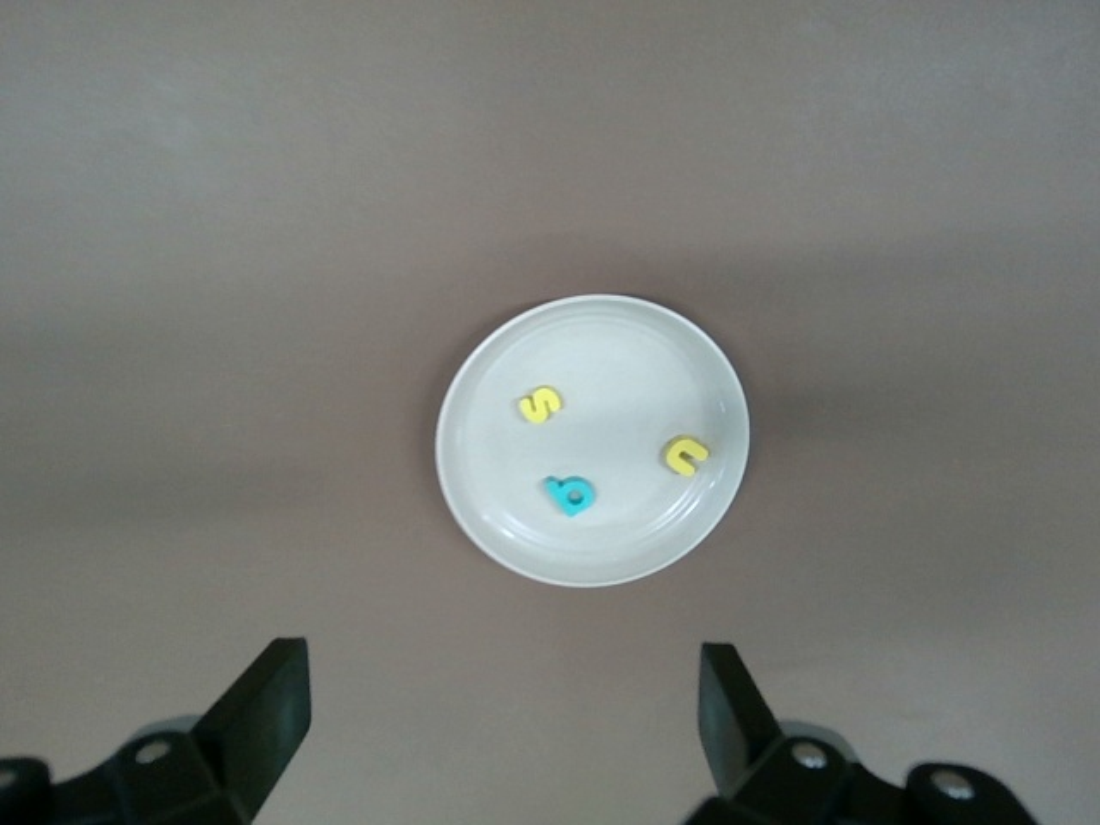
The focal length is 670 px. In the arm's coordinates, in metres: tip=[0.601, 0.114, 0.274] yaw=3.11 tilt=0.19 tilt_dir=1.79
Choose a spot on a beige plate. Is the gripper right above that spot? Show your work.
Beige plate: pixel (602, 353)
Spot straight below the gripper: (511, 382)
Gap right in the image ≈ 0.057 m
Gap up in the image ≈ 0.017 m
Image right, in the arm's axes = (cos(yaw), sin(yaw)) = (cos(3.11), sin(3.11)) = (-1.000, 0.032)
Image up, in the arm's axes = (-sin(yaw), cos(yaw)) = (-0.032, -1.000)
Move = gap right × image right + gap up × image up = 0.057 × (-1.000, 0.032) + 0.017 × (-0.032, -1.000) = (-0.058, -0.015) m
Goal = tip + move = (0.601, 0.114) + (-0.058, -0.015) = (0.543, 0.099) m
Length of the move = √((-0.058)² + (-0.015)²) = 0.060 m
Lined up (within 0.02 m)? 0.060 ≥ 0.02, so no
